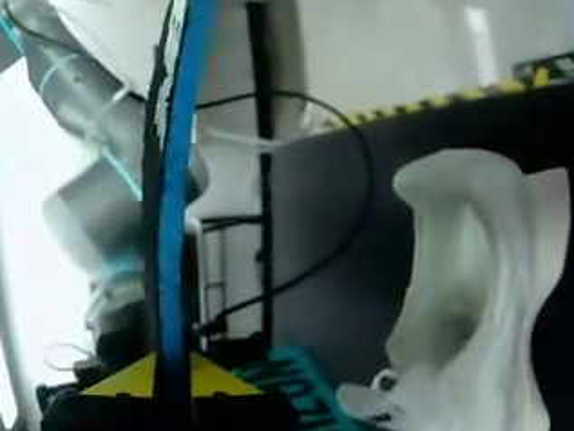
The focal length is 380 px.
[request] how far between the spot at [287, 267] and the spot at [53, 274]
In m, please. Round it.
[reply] 2.8
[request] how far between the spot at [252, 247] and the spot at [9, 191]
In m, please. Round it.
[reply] 2.1
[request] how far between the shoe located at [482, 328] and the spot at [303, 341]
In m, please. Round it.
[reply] 0.5
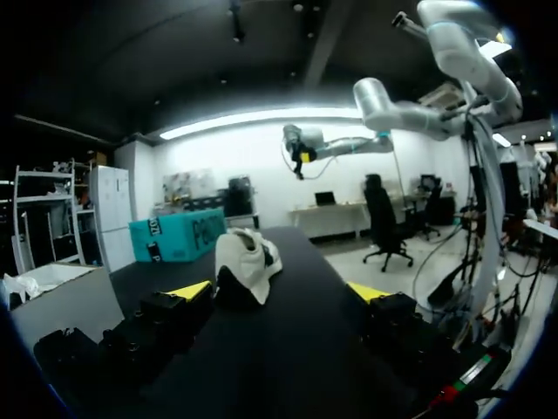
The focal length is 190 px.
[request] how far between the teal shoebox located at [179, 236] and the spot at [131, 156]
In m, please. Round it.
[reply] 3.6
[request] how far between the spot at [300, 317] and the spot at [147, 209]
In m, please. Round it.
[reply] 4.0
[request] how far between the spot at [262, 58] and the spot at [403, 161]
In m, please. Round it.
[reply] 3.6
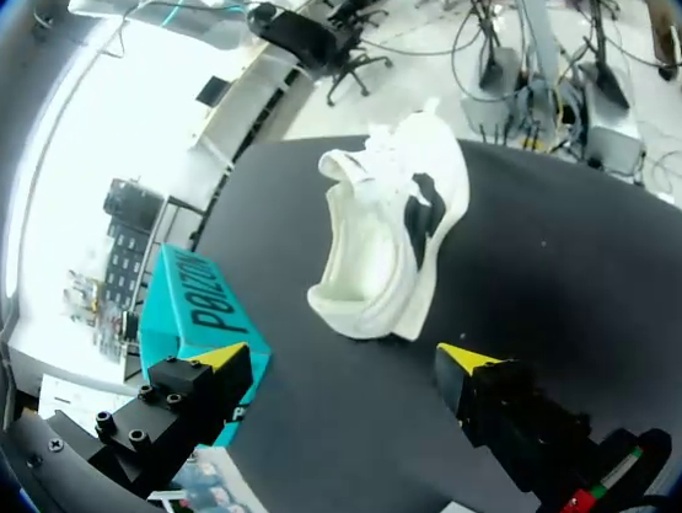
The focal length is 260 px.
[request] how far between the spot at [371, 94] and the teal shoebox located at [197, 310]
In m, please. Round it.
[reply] 2.0
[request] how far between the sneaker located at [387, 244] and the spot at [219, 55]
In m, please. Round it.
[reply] 3.3
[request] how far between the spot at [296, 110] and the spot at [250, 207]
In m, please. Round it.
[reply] 2.3
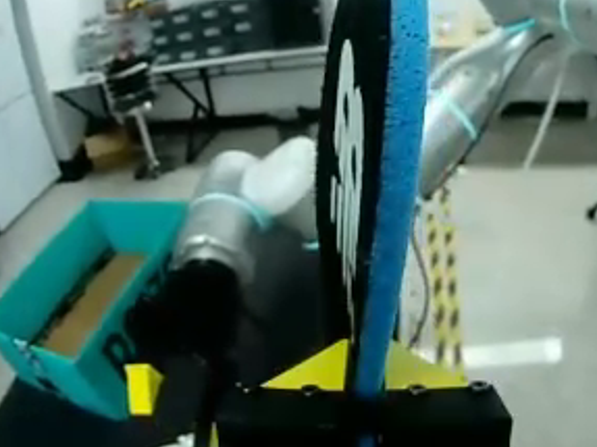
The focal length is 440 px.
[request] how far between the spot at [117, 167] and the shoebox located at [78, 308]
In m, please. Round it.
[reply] 2.8
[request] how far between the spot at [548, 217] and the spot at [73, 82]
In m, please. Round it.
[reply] 3.6
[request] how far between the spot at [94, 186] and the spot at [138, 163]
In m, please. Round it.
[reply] 0.4
